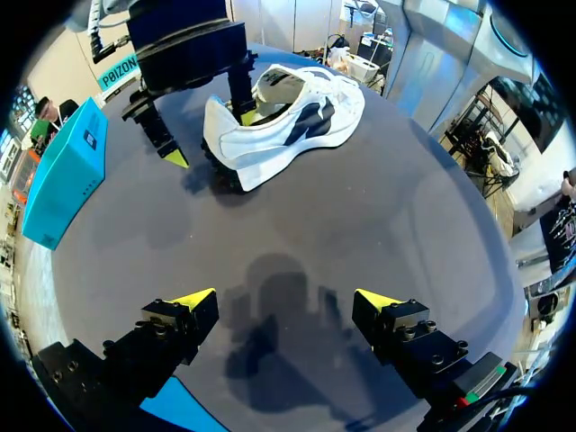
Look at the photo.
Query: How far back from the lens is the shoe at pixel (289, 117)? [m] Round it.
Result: 0.19
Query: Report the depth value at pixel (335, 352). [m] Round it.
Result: 0.17
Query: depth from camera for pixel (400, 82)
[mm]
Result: 486
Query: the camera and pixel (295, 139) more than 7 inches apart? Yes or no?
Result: Yes
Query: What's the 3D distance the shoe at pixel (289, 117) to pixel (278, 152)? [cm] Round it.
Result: 5
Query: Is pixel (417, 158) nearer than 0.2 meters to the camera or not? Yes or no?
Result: No
